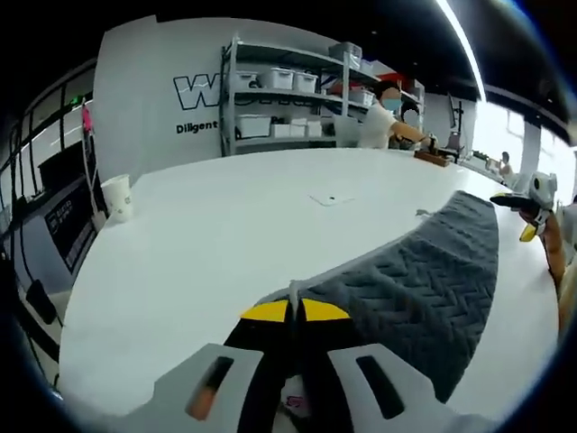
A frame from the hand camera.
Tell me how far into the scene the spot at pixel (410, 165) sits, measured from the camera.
802 mm

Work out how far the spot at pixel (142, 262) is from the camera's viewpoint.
191 mm

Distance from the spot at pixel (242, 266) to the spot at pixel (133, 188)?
546 mm

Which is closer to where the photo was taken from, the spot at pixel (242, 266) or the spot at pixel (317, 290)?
the spot at pixel (317, 290)

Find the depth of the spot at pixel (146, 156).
1715 mm

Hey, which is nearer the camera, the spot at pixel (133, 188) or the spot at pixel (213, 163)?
the spot at pixel (133, 188)

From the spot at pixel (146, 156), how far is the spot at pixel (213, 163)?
1842 mm

